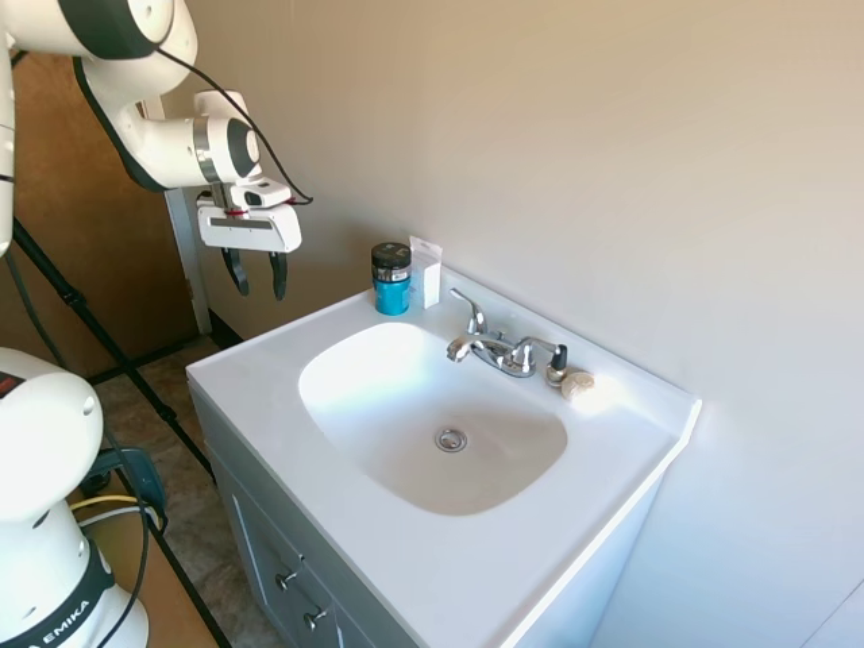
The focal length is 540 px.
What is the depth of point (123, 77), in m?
0.563
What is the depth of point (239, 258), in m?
0.977
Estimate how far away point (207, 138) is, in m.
0.747
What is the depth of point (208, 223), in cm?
94.7
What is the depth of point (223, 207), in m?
0.877
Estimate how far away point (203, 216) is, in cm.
94.4
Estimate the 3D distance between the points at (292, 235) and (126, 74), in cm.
36.4
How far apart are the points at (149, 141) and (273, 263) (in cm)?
26.7
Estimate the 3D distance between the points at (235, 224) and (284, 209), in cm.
10.3
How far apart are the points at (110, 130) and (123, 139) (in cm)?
2.2
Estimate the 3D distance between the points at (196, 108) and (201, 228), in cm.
21.9
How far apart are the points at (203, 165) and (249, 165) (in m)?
0.063
